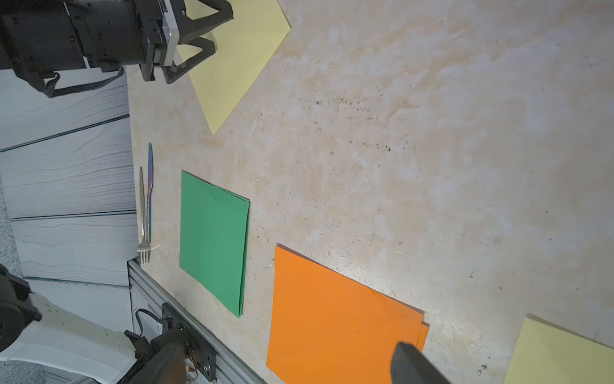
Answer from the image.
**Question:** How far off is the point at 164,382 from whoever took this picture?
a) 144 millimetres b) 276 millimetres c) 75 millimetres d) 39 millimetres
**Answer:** c) 75 millimetres

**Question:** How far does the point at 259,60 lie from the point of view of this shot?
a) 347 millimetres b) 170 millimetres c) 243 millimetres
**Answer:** a) 347 millimetres

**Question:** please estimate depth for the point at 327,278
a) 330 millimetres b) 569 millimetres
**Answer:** a) 330 millimetres

